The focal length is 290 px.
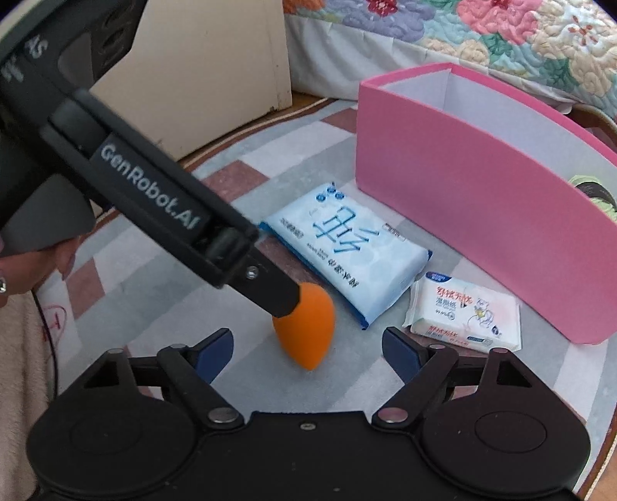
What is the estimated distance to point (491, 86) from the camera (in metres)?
0.244

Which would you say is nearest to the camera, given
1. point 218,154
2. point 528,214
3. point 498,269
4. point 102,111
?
point 102,111

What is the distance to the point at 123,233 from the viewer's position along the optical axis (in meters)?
0.264

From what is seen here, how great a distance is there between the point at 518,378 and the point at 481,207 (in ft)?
0.497

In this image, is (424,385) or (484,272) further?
(484,272)

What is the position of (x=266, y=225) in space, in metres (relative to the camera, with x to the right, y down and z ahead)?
(-0.034, -0.035, 0.233)

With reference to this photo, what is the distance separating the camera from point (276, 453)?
0.046 m

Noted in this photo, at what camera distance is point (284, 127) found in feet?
1.198

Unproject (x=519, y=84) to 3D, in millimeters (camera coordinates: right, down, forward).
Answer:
(300, -259, 258)

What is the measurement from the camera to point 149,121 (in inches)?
10.74

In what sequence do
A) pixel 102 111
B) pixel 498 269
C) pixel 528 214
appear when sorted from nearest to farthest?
pixel 102 111, pixel 528 214, pixel 498 269

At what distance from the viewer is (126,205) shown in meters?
0.062

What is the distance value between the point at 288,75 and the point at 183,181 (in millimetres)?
412

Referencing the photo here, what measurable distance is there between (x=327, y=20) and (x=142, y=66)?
0.946 ft

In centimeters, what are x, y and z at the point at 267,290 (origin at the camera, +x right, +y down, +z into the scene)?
(-1.7, 1.0, 12.3)

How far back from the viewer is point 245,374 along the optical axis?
0.582 feet

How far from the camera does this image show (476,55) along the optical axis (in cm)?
27.4

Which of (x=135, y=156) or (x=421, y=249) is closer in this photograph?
(x=135, y=156)

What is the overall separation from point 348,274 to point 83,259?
281 mm

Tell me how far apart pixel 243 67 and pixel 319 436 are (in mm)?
414

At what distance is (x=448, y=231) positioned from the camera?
0.218m

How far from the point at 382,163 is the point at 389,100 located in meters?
0.060
